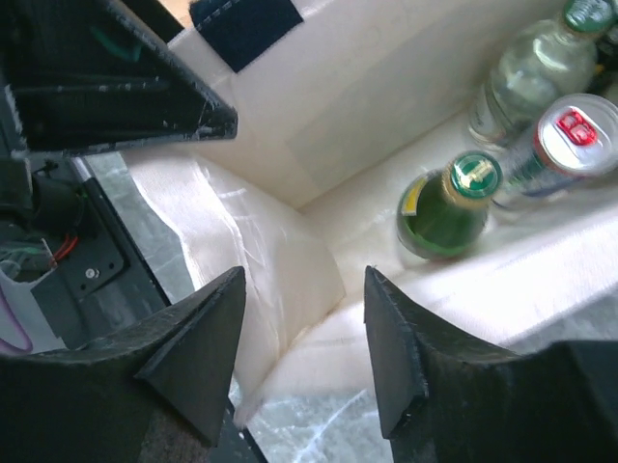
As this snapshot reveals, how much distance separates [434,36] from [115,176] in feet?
1.209

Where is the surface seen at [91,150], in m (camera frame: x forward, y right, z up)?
(0.143, -0.086, 0.030)

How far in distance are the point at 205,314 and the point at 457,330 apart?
6.3cm

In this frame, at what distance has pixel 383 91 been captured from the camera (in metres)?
0.262

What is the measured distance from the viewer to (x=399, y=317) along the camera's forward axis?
9.3 cm

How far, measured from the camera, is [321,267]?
30.0 cm

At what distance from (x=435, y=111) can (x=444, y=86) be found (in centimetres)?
3.6

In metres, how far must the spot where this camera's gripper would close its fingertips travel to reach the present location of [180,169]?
0.079

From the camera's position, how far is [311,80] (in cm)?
20.9

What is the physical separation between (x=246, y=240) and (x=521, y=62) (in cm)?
22.1

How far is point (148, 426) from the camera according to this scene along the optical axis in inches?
2.76

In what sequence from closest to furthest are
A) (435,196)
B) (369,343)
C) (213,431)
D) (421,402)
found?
(421,402) < (213,431) < (369,343) < (435,196)

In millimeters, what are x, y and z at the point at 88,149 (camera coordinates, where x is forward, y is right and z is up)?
(142, -86, 31)

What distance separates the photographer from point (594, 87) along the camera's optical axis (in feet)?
0.952

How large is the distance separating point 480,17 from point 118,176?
39.2 centimetres

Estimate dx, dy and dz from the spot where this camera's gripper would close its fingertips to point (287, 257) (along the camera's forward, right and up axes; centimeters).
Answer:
(6.9, -1.1, 0.3)

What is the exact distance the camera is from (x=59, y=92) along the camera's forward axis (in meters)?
0.134

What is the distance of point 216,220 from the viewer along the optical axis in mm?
171

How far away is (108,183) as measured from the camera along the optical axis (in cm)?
43.4

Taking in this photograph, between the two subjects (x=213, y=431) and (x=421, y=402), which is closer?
(x=421, y=402)

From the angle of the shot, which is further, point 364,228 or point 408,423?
point 364,228

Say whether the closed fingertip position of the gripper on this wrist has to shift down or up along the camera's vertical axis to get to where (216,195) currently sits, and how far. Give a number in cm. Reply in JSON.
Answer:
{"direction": "up", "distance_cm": 3.5}

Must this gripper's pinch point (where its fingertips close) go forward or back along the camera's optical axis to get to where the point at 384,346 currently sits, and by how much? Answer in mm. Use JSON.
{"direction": "back", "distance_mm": 48}

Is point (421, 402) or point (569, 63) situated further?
point (569, 63)

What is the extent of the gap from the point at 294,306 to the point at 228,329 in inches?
3.15

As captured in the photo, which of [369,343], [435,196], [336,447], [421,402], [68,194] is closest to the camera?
[421,402]

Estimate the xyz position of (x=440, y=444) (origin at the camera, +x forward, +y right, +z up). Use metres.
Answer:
(0.064, 0.021, -0.036)
